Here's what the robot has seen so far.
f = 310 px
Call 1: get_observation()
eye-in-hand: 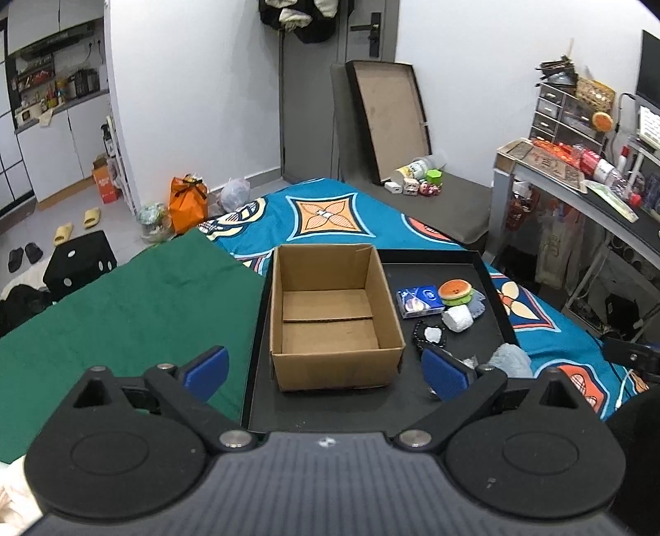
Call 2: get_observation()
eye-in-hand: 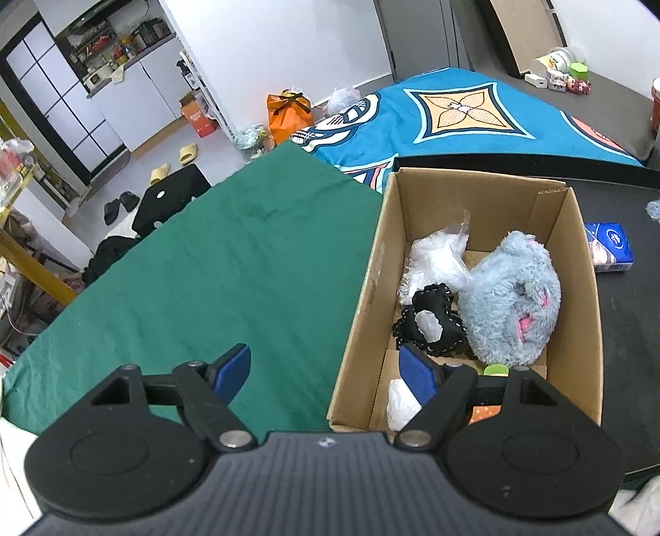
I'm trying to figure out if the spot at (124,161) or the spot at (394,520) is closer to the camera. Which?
The spot at (394,520).
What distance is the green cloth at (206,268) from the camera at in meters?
0.382 meters.
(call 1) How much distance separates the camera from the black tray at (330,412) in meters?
0.352 meters.
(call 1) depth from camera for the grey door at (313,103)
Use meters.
1.354 meters.
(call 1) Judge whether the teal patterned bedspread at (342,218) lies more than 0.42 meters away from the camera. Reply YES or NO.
YES.
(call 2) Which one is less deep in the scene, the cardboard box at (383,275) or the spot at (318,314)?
The cardboard box at (383,275).
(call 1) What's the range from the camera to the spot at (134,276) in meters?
0.529 meters.
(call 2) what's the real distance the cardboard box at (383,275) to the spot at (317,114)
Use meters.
1.227 meters.
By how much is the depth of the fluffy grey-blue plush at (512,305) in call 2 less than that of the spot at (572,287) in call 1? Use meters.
0.500 meters.
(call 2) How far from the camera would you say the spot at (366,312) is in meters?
0.172 meters.
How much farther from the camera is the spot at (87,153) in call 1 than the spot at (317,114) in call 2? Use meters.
0.477 meters.
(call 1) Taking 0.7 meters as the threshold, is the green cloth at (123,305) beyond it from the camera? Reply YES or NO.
NO.
